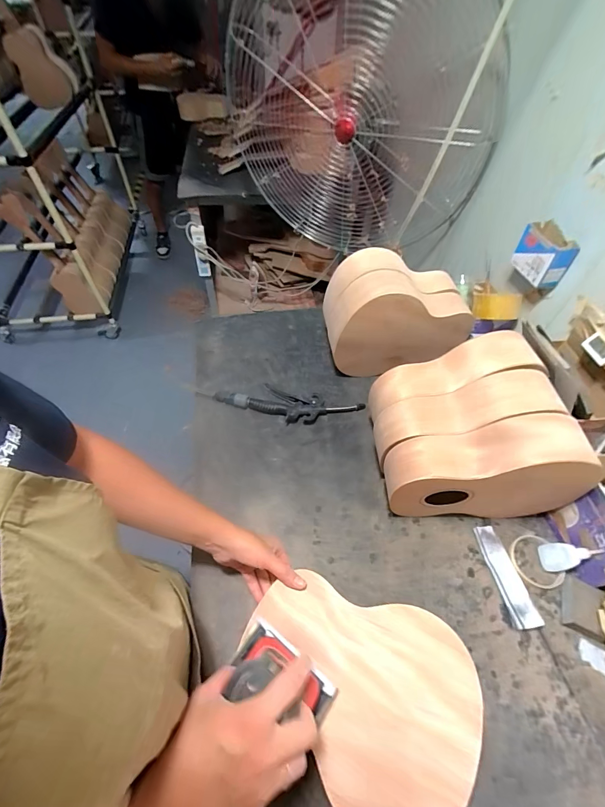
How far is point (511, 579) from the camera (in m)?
0.573
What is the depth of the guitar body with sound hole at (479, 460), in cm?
56.6
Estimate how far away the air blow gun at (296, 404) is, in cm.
75.7
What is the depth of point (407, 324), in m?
0.714
